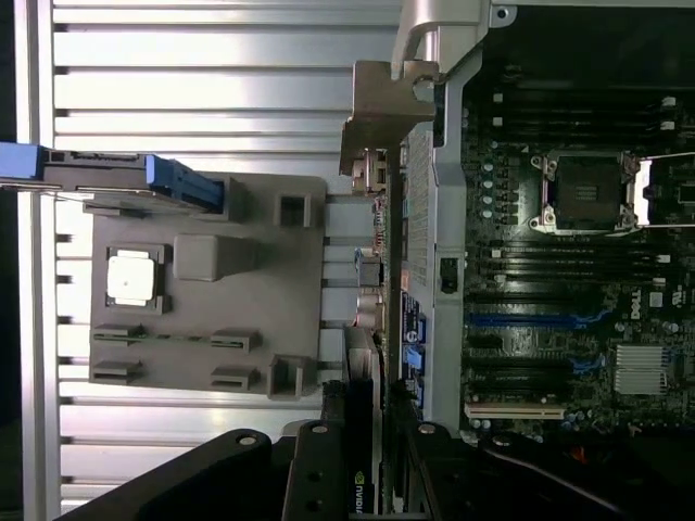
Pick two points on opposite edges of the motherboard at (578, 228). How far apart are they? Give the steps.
True size ≈ 30.5 cm
Edges: (578, 91), (578, 432)
Size in the image = 432 - 91 = 341 px
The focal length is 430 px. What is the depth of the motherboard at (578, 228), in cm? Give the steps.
Distance from the camera = focal length · true size / size in the image = 430 · 30.5 / 341 = 38.5 cm
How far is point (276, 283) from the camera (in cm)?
40.4
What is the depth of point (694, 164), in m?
0.379
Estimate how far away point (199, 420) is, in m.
0.414
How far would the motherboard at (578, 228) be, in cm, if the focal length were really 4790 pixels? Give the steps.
Distance from the camera = focal length · true size / size in the image = 4790 · 30.5 / 341 = 428.4 cm
